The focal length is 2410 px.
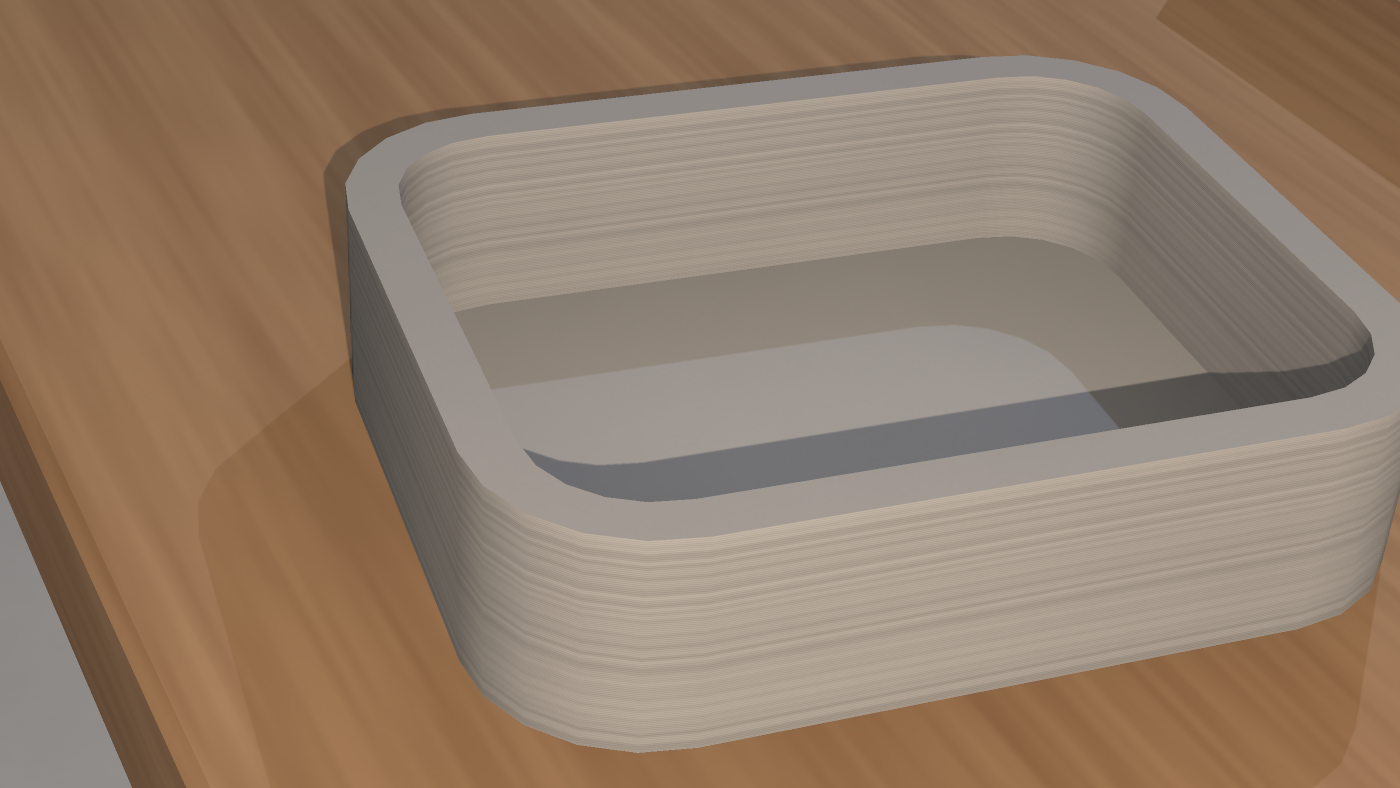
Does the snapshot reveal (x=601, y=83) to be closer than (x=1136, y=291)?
No

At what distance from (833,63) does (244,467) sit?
0.157 metres

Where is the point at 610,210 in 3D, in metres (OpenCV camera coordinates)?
(-0.013, -0.027, 0.354)

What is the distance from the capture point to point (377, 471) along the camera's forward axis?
1.067 ft

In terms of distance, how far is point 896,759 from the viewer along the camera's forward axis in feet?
0.927

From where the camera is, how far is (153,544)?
1.015 ft

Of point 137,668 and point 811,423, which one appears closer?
point 137,668

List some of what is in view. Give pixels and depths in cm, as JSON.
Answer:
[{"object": "tray", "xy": [854, 349], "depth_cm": 35.1}]

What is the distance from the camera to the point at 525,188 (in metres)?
0.347

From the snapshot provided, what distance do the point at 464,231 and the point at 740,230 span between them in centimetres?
4.3

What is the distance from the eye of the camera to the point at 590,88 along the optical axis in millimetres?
424

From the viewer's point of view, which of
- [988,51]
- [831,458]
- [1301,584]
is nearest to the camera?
[1301,584]

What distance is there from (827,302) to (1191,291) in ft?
0.176

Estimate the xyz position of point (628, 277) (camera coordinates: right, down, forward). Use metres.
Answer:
(-0.011, -0.017, 0.362)

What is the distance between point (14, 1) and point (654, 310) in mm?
157

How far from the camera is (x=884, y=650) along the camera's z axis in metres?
0.284

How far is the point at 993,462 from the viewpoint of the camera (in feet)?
0.918

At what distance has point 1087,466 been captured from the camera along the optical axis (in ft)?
0.919
